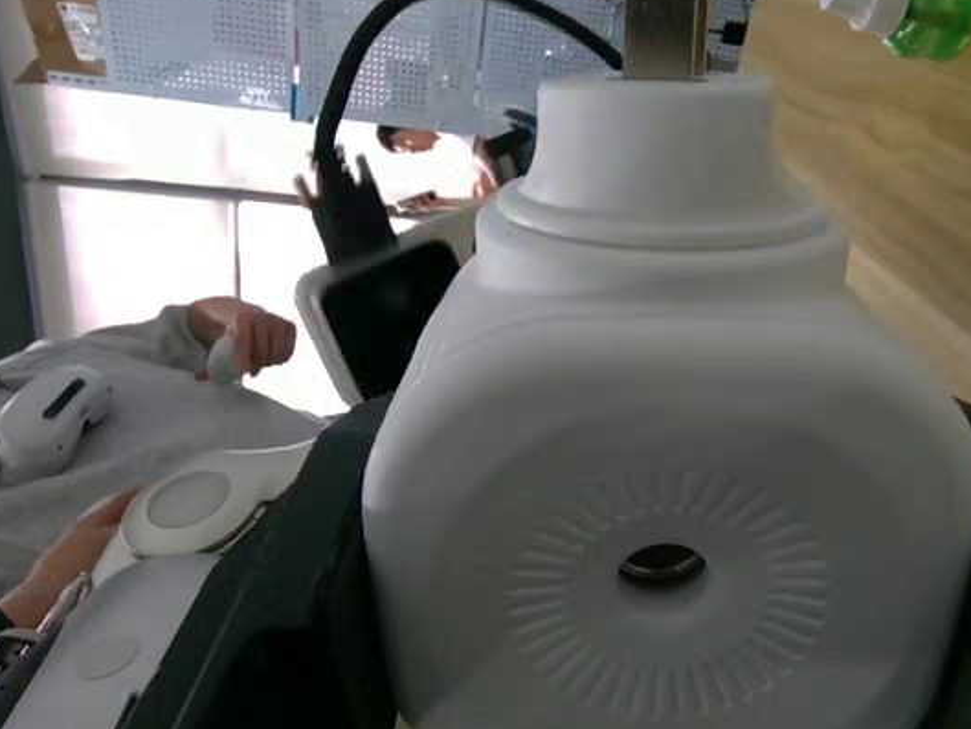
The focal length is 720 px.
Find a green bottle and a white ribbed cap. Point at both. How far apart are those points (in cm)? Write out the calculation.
Green bottle: at (926, 13), depth ≈ 36.3 cm
White ribbed cap: at (872, 4), depth ≈ 36.0 cm
Difference in the image plane ≈ 2.9 cm
Depth difference = 36.3 - 36.0 = 0.3 cm
Distance = √(difference in the image plane² + depth difference²) = √(2.9² + 0.3²) = 2.9 cm
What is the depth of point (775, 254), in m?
0.064
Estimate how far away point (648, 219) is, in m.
0.064
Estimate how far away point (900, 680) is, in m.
0.069
